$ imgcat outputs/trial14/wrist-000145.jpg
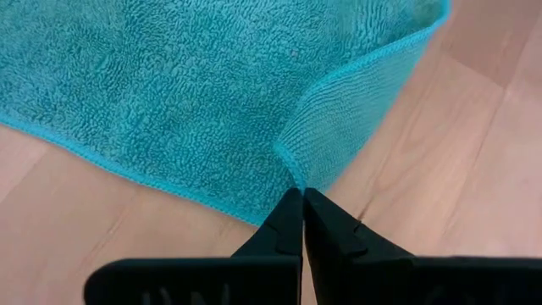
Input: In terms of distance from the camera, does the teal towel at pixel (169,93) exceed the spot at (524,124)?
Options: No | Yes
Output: No
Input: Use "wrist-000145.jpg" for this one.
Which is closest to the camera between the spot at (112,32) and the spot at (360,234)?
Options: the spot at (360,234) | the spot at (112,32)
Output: the spot at (360,234)
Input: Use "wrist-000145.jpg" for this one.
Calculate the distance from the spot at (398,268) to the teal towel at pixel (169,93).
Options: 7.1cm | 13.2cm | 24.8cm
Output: 13.2cm
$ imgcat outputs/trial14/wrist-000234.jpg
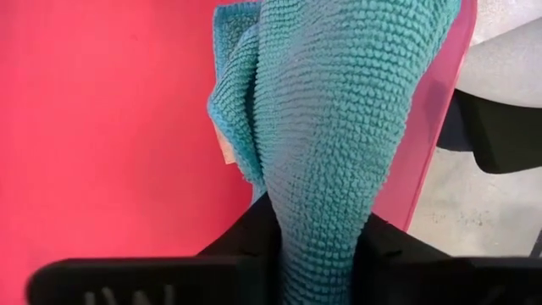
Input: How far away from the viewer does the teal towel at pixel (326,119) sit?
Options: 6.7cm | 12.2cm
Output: 6.7cm
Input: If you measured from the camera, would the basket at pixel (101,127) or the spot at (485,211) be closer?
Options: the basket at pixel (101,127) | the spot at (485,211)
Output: the basket at pixel (101,127)
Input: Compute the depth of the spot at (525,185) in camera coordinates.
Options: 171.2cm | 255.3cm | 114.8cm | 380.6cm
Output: 114.8cm
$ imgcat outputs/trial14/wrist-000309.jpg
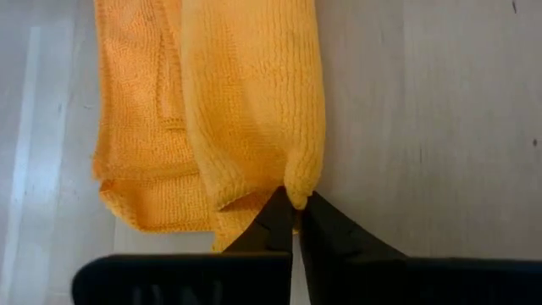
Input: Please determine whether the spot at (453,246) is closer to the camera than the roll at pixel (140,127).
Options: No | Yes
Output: Yes
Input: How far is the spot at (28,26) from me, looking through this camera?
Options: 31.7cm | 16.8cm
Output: 16.8cm
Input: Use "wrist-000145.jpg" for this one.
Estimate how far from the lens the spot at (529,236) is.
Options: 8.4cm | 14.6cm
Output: 14.6cm
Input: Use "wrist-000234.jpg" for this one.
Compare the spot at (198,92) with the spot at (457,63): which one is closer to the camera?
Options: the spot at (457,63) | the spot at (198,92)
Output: the spot at (457,63)
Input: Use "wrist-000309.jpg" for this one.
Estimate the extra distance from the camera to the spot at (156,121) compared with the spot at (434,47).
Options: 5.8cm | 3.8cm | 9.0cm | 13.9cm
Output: 3.8cm
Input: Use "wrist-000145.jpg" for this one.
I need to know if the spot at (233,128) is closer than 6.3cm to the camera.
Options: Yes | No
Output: No
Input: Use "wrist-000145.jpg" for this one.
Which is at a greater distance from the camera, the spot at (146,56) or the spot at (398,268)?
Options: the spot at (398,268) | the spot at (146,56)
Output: the spot at (146,56)
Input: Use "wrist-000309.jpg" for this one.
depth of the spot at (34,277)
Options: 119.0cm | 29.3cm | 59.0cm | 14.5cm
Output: 14.5cm
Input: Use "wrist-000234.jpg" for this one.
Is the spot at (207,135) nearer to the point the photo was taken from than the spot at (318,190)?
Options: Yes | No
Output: No
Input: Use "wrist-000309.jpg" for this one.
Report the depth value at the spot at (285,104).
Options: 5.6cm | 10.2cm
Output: 10.2cm
